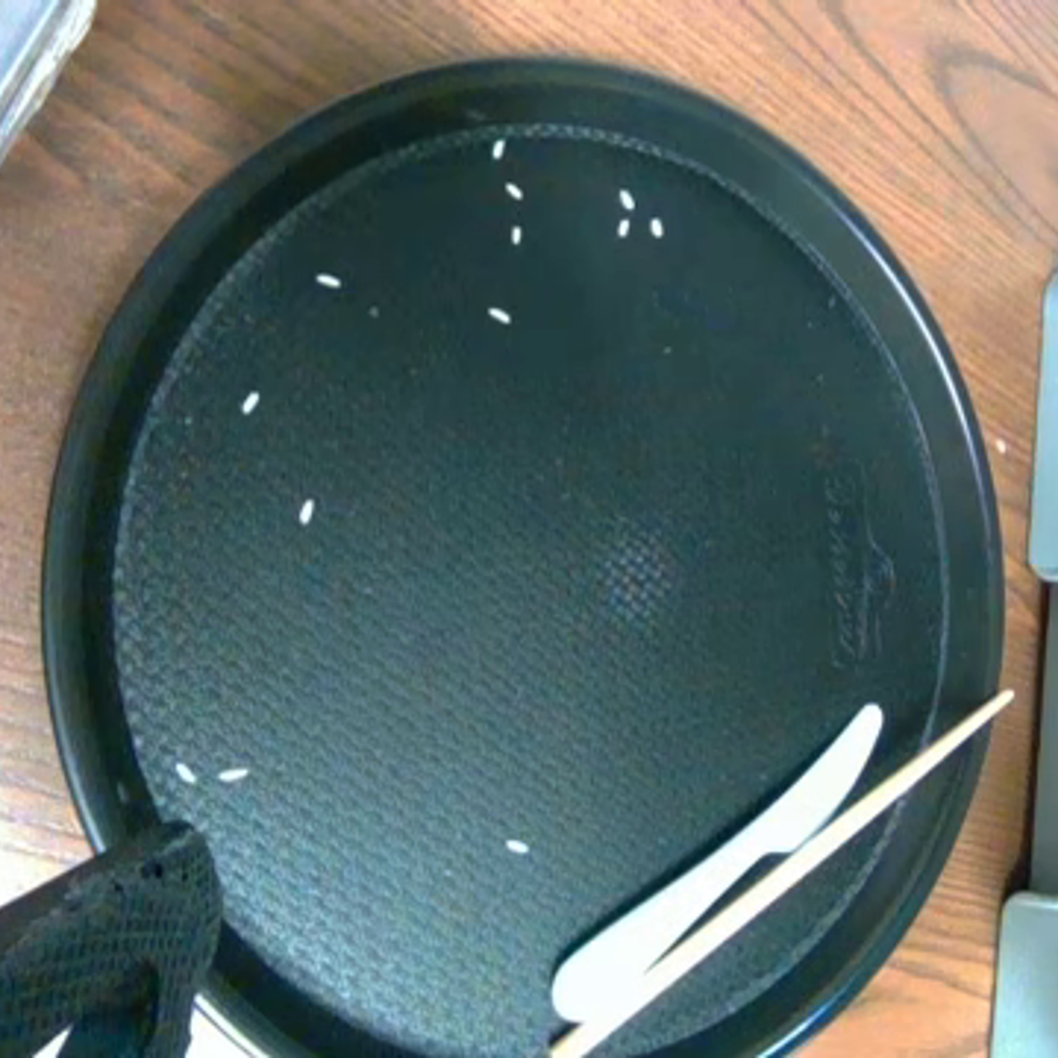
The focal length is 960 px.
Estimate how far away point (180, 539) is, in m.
0.264
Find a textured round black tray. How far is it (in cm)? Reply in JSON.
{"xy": [521, 518], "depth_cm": 32.1}
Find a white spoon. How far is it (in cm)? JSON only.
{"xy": [612, 959], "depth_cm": 32.3}
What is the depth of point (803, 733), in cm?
38.1
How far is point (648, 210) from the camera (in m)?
0.355
